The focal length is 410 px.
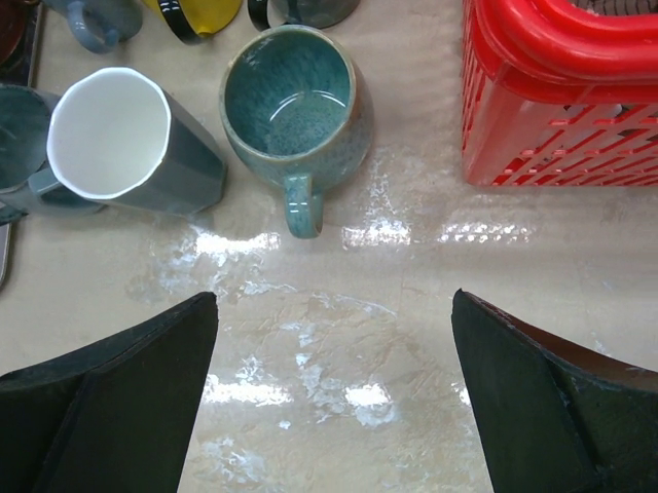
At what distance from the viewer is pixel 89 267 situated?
361mm

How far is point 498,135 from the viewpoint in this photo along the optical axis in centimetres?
17.6

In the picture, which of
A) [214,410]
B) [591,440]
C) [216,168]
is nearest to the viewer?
[591,440]

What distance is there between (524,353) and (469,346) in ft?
0.13

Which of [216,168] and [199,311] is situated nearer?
[199,311]

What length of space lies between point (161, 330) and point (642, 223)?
0.34m

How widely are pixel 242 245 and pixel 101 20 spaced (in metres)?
0.22

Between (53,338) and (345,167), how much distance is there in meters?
0.30

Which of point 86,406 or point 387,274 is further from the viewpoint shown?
point 387,274

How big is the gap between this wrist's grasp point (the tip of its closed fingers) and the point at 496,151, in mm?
119

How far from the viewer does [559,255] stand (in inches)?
12.01

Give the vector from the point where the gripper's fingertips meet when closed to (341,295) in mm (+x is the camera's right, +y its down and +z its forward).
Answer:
(5, 16, 177)

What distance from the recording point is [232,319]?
0.34 metres

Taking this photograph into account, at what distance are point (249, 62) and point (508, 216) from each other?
0.22 metres

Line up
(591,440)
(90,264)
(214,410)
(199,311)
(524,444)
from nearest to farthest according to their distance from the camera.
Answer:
1. (591,440)
2. (524,444)
3. (199,311)
4. (214,410)
5. (90,264)

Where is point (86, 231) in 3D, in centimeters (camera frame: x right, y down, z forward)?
(-22.8, -1.9, 36.4)

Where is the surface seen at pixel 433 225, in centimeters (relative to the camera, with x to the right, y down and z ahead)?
(7.6, -2.2, 32.1)

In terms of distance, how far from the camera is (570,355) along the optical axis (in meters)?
0.09

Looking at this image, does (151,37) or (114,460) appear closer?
(114,460)

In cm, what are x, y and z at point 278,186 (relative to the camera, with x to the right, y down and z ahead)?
(-4.2, -4.7, 28.8)

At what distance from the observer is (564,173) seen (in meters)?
0.25

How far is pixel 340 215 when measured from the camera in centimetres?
33.2

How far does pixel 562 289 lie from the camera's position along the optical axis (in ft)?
0.99

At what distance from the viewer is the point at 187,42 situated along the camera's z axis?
31.0cm

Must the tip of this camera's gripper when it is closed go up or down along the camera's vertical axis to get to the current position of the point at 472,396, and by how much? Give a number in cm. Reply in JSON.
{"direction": "down", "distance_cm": 2.8}

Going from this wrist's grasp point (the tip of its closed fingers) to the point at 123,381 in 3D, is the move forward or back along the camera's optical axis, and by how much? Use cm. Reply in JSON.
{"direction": "back", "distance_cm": 6.4}

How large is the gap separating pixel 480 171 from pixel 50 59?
1.354 ft
